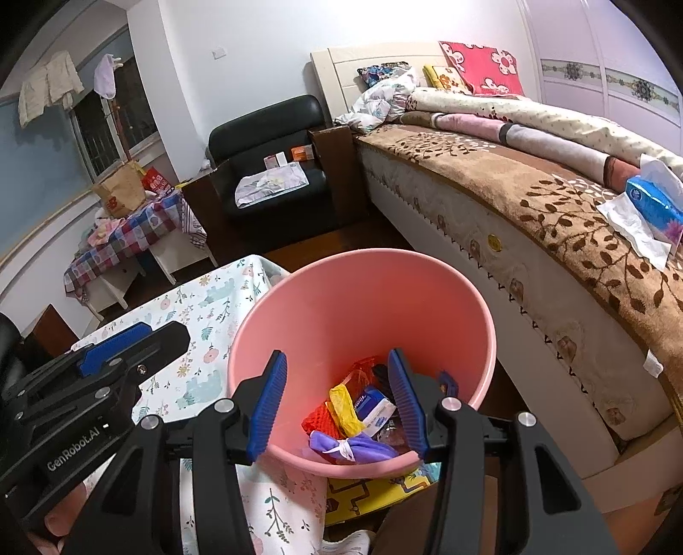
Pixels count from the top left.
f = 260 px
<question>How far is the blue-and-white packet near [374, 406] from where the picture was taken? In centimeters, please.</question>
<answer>29.3 centimeters</answer>
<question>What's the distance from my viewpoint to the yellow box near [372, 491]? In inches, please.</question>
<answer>11.1 inches</answer>
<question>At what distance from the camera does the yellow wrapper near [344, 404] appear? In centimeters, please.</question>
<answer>31.6 centimeters</answer>
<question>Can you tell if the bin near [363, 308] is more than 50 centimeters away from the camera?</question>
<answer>no</answer>
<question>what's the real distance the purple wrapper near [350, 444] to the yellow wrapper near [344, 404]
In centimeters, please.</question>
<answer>6.7 centimeters</answer>
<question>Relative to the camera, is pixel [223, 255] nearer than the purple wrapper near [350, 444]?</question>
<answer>no</answer>
